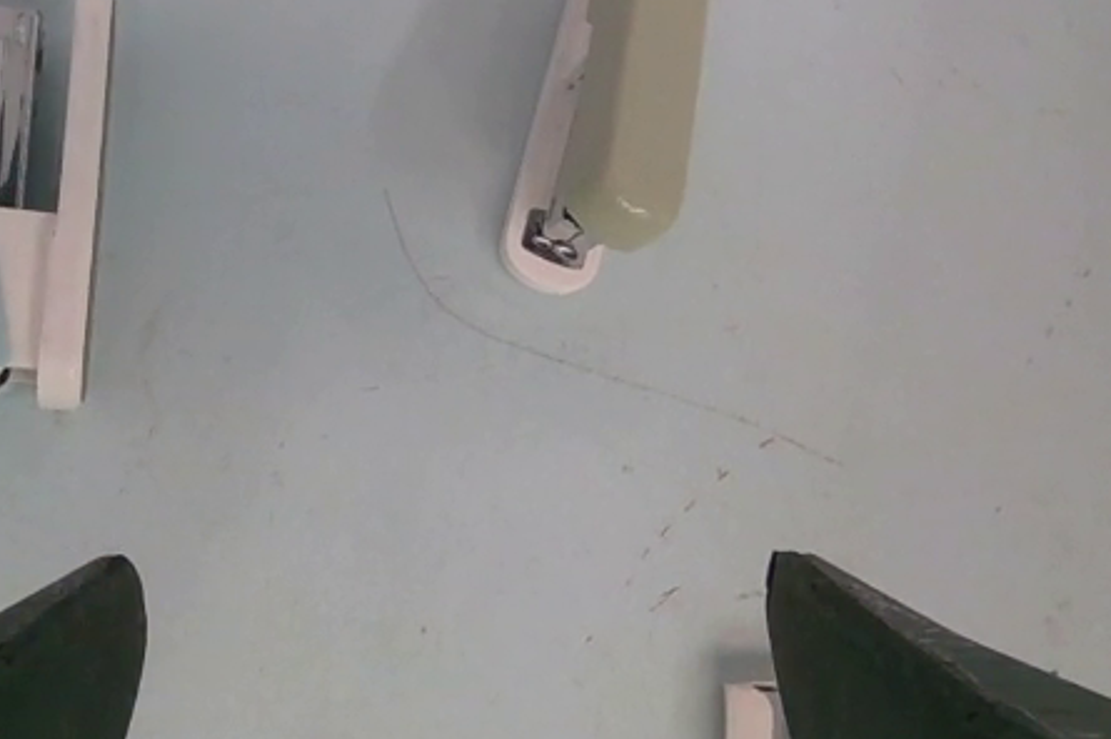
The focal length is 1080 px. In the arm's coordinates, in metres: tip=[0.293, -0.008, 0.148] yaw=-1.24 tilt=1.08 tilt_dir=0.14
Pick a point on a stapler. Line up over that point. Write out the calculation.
Stapler: at (602, 168)
Spot straight below the gripper: (283, 608)
Offset right in the picture ~ 0.067 m
Offset up in the picture ~ 0.105 m
Picture right, in the arm's axes = (cos(yaw), sin(yaw)) = (cos(-1.24), sin(-1.24)) = (0.325, -0.946)
Picture up, in the arm's axes = (-sin(yaw), cos(yaw)) = (0.946, 0.325)
Move = offset right * picture right + offset up * picture up = 0.067 * (0.325, -0.946) + 0.105 * (0.946, 0.325) = (0.121, -0.029) m
New position = tip + move = (0.293, -0.008) + (0.121, -0.029) = (0.414, -0.037) m
Length of the move = sqrt(0.121**2 + (-0.029)**2) = 0.124 m
Lined up before moving (within 0.02 m)? 0.124 >= 0.02, so no
